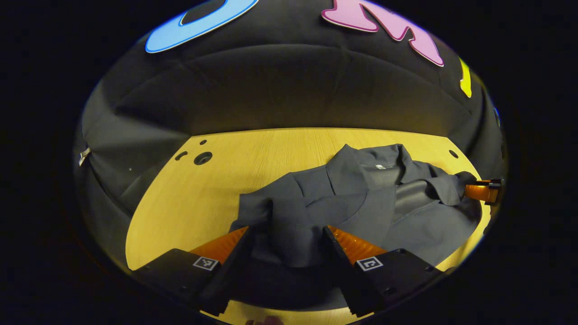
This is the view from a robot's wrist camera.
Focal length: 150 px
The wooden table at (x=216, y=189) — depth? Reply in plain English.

Looks like 23.2 cm.

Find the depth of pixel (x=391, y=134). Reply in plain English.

That's 34.9 cm.

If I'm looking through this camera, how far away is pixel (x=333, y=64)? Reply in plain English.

Somewhere near 21.1 cm.

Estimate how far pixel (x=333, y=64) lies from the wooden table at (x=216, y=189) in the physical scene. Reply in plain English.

That's roughly 35.4 cm.

